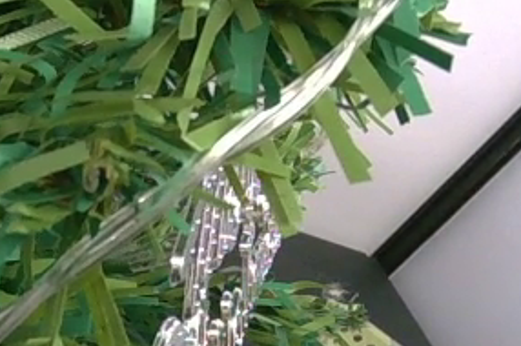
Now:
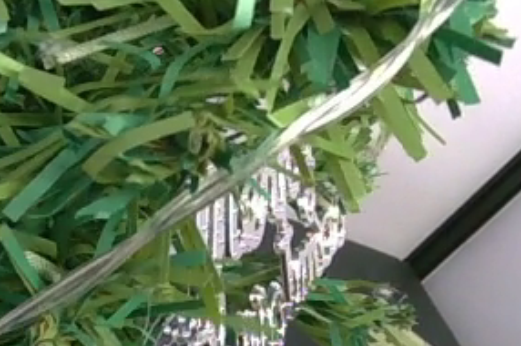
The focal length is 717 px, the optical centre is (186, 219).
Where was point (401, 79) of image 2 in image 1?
[341, 84]
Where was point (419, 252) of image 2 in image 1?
[387, 246]
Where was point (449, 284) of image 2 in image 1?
[417, 279]
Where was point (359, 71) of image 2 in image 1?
[293, 76]
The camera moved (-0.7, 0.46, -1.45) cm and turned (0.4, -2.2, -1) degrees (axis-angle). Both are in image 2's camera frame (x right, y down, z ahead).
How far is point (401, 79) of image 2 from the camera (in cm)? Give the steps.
In image 1: (341, 84)
Lens distortion: small
Without the rotation = (341, 84) rotated by (-0.4, 2.2, 1) degrees = (372, 91)
Shift in x = 372 - 401 = -29 px
Pixels from centre = 372 - 186 = 186 px
Depth = (focal length * move right - pixels from centre * move ahead) / shift = (717 * (-0.7) - 186 * (-1.45)) / (-29) = (-501.9 - (-269.7)) / (-29) = -232.2 / (-29) = 8.0 cm
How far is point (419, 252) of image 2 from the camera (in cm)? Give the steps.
In image 1: (387, 246)
Lens distortion: small
Without the rotation = (387, 246) rotated by (-0.4, 2.2, 1) degrees = (417, 255)
Shift in y = 255 - 252 = 3 px, too small to triangulate
Depth by eye: about 101.2 cm
